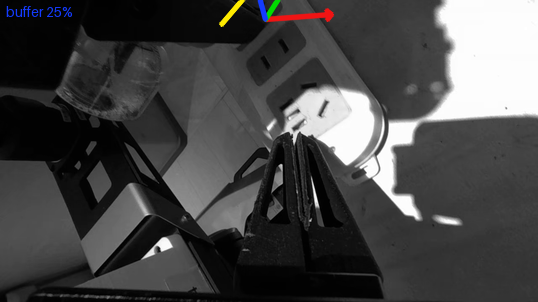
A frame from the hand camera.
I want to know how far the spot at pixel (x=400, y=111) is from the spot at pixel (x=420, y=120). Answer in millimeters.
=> 10 millimetres
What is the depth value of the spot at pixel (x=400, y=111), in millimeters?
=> 132 millimetres
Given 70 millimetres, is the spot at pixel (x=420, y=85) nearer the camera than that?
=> no
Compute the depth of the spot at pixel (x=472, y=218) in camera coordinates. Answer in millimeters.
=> 115 millimetres
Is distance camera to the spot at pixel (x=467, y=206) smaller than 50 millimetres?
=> no
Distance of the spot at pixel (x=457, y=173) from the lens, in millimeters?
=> 118 millimetres
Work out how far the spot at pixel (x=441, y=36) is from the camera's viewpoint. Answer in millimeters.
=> 123 millimetres
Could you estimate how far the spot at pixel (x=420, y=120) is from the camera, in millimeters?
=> 127 millimetres
